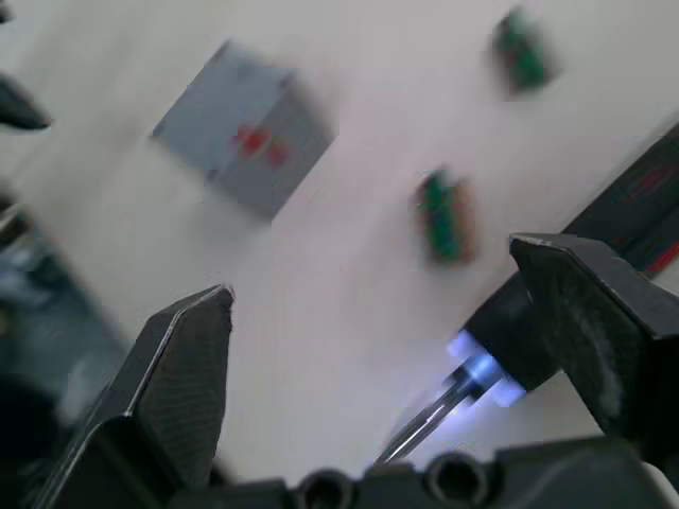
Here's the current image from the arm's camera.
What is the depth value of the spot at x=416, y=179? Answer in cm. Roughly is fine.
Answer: 23 centimetres.
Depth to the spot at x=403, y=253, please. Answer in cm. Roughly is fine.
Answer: 22 centimetres.
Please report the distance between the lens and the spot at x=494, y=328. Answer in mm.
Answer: 166 millimetres.
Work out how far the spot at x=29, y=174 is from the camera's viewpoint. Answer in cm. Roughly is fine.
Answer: 36 centimetres.
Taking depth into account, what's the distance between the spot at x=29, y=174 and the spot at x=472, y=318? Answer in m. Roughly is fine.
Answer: 0.39 metres.
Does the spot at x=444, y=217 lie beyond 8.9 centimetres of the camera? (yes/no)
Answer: Yes.
